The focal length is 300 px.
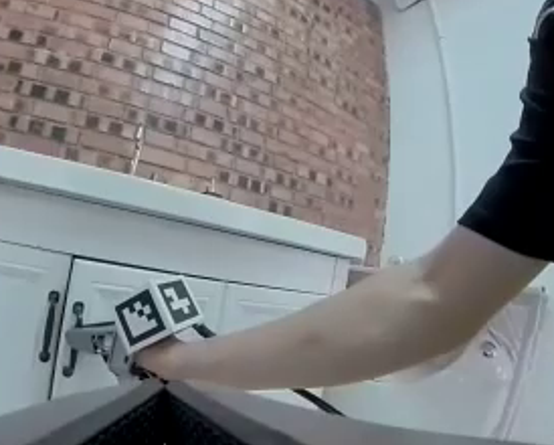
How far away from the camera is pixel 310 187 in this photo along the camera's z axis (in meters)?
1.406

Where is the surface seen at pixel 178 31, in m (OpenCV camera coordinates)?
(-0.330, -0.750, 1.040)

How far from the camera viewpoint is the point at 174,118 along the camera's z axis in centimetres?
101.4

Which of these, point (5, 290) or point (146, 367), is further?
point (5, 290)

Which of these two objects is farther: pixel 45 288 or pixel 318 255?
pixel 318 255

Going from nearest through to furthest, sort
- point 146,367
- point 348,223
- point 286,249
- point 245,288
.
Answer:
1. point 146,367
2. point 245,288
3. point 286,249
4. point 348,223

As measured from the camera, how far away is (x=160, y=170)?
0.972 m

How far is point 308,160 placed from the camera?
4.623 feet

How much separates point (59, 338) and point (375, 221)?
1.581 m

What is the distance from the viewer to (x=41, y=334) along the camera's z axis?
14.43 inches

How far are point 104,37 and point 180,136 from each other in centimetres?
45.6

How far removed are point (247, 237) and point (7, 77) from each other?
2.952 feet

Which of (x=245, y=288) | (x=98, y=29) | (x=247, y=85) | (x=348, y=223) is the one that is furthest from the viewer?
(x=348, y=223)

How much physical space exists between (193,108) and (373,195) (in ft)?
3.466

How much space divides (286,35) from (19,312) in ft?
5.053

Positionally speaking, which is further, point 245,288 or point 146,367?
point 245,288

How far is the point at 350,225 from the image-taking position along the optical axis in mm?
1569

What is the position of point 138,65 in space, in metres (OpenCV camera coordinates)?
(-0.451, -0.568, 0.934)

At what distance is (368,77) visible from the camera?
5.761 feet

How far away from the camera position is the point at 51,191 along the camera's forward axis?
0.376 metres

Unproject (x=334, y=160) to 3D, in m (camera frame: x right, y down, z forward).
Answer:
(0.279, -0.292, 1.516)

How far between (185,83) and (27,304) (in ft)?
3.124

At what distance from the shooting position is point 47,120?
0.736 metres
